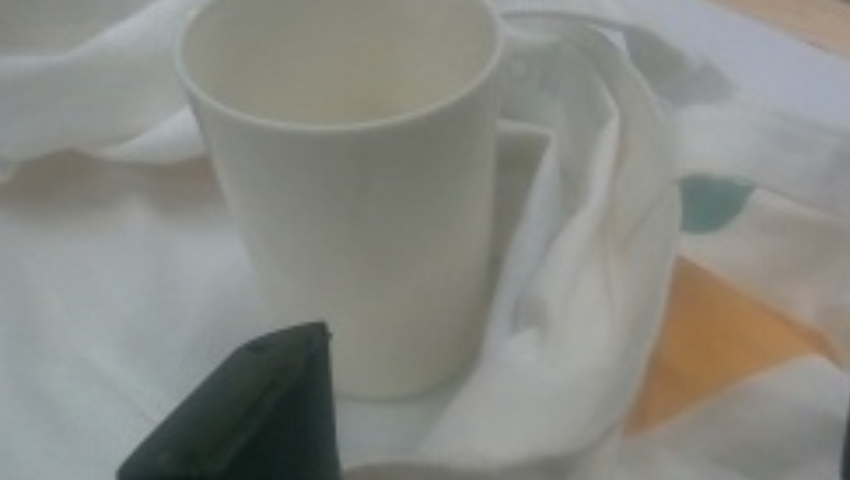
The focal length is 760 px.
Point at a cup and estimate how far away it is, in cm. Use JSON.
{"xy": [341, 50], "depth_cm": 20.2}
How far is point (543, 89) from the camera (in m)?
0.23
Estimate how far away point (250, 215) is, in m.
0.17
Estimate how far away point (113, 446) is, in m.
0.20
